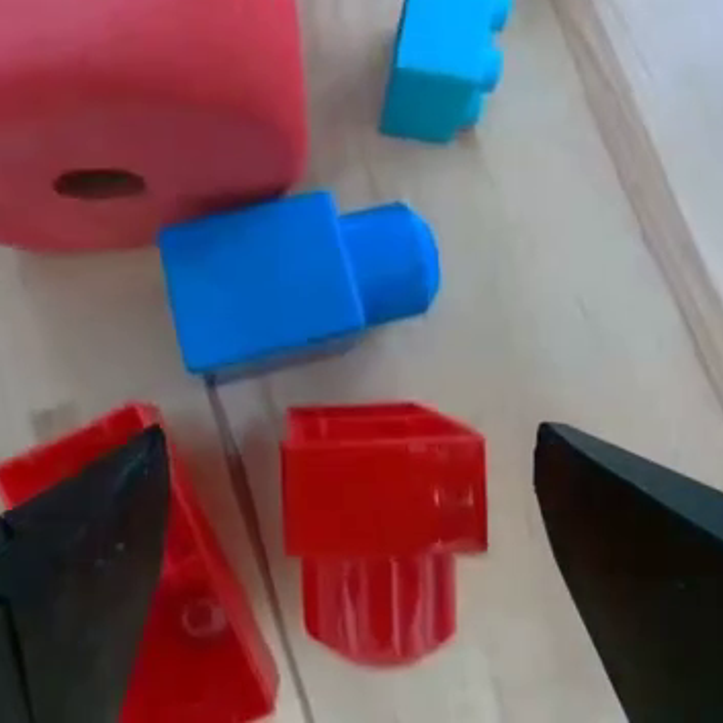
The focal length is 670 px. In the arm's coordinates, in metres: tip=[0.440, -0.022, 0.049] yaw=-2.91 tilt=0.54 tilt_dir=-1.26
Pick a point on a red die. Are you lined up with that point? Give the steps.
Red die: at (68, 115)
Spot straight below the gripper: (368, 464)
Offset right in the image ≈ -0.046 m
Offset up in the image ≈ 0.052 m
Image right, in the arm's axes = (cos(yaw), sin(yaw)) = (cos(-2.91), sin(-2.91)) = (-0.973, -0.230)
Image up, in the arm's axes = (-sin(yaw), cos(yaw)) = (0.230, -0.973)
Move = offset right × image right + offset up × image up = -0.046 × (-0.973, -0.230) + 0.052 × (0.230, -0.973) = (0.057, -0.040) m
Goal = tip + move = (0.440, -0.022) + (0.057, -0.040) = (0.497, -0.062) m
Length of the move = √(0.057² + (-0.040)²) = 0.070 m
Lined up (within 0.02 m)? 0.070 ≥ 0.02, so no
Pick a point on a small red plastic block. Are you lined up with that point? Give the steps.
Small red plastic block: at (205, 678)
Spot straight below the gripper: (368, 464)
Offset right in the image ≈ -0.030 m
Offset up in the image ≈ -0.040 m
Image right, in the arm's axes = (cos(yaw), sin(yaw)) = (cos(-2.91), sin(-2.91)) = (-0.973, -0.230)
Image up, in the arm's axes = (-sin(yaw), cos(yaw)) = (0.230, -0.973)
Move = offset right × image right + offset up × image up = -0.030 × (-0.973, -0.230) + (-0.040) × (0.230, -0.973) = (0.020, 0.046) m
Goal = tip + move = (0.440, -0.022) + (0.020, 0.046) = (0.460, 0.024) m
Length of the move = √(0.020² + 0.046²) = 0.050 m
Lined up (within 0.02 m)? 0.050 ≥ 0.02, so no
